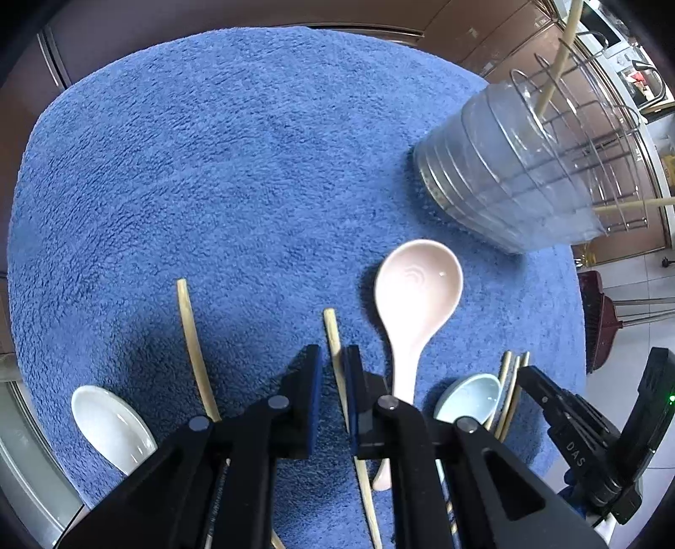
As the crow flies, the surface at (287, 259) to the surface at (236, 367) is 5.9 centimeters.
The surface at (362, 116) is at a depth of 15.5 centimeters.
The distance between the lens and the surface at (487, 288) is 17.2 centimeters.
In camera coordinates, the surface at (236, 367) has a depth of 11.3 centimeters.
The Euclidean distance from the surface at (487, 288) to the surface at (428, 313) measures 7.9 centimeters.
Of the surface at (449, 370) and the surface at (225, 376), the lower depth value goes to the surface at (225, 376).
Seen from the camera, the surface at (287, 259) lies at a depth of 12.8 centimeters.
